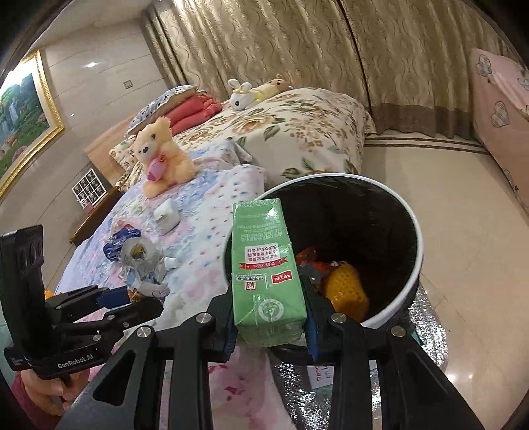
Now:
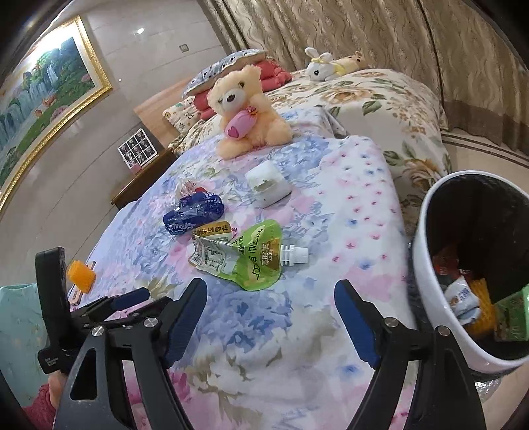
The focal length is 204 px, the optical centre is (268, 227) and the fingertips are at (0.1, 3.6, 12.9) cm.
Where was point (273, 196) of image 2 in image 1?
[167, 225]
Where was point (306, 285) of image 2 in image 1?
[174, 281]
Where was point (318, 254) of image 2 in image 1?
[184, 261]
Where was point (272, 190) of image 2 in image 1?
[166, 221]
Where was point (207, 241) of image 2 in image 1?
[127, 262]
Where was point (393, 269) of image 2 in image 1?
[220, 265]
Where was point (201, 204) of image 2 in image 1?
[126, 236]
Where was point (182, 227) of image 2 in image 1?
[116, 254]
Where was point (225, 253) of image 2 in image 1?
[134, 268]
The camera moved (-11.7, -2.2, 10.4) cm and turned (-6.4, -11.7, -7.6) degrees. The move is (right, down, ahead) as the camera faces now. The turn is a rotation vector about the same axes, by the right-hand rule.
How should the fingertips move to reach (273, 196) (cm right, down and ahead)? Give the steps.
Same point in image 1: (167, 225)
Lens distortion: too large to triangulate
Depth ≈ 26.9 cm
Right of the camera = (x − centre x) × depth / focal length = (273 − 268) × 26.9 / 204 = 0.7 cm
Down from the camera = (y − centre y) × depth / focal length = (196 − 227) × 26.9 / 204 = -4.1 cm
Offset = (right, down, depth) − fingertips = (0.7, -4.1, 26.9) − (0.1, 3.6, 12.9) = (0.6, -7.7, 14.0) cm
Between the fingers? no
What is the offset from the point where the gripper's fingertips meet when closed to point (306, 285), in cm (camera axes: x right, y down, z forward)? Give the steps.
Same point in image 1: (174, 281)
Lens distortion: too large to triangulate
Depth ≈ 17.6 cm
Right of the camera ≈ 3.4 cm
Down from the camera ≈ 5.2 cm
Offset = (right, down, depth) − fingertips = (3.4, 5.2, 17.6) − (0.1, 3.6, 12.9) = (3.3, 1.6, 4.7) cm
Between the fingers? no
